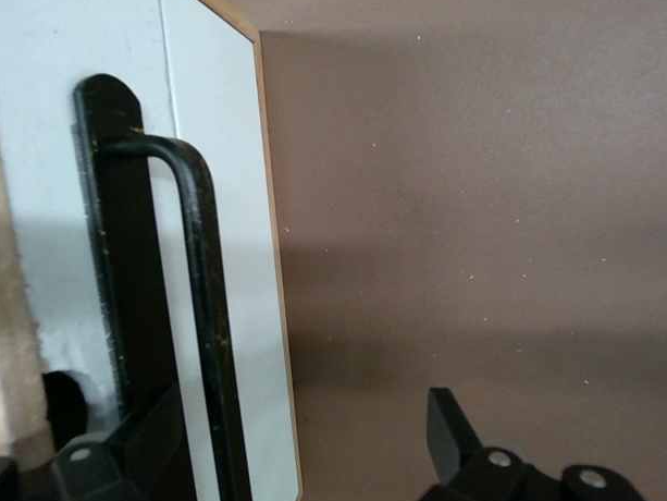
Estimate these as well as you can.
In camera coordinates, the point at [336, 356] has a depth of 0.310 metres.
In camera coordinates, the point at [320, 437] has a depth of 0.323 metres.
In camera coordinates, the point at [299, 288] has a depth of 0.308 metres.
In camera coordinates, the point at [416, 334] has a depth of 0.293 metres.
